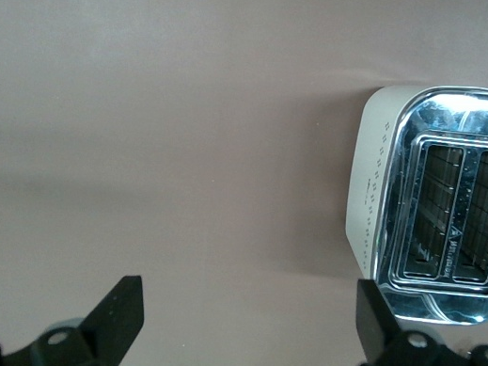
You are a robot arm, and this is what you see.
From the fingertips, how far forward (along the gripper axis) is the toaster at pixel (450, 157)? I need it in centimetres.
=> ~20.0 centimetres
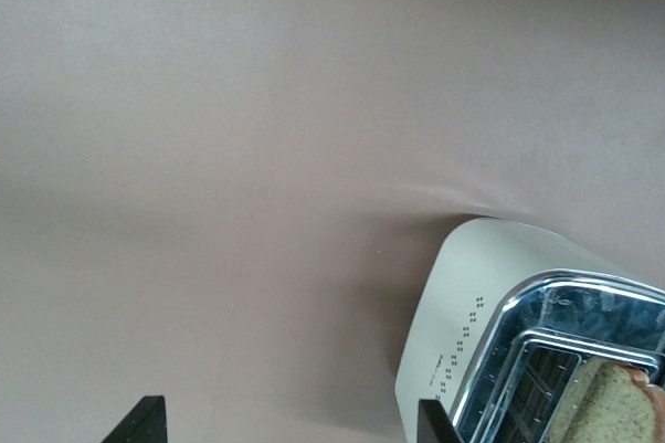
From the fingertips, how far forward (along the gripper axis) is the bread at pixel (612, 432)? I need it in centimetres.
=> ~12.5 centimetres
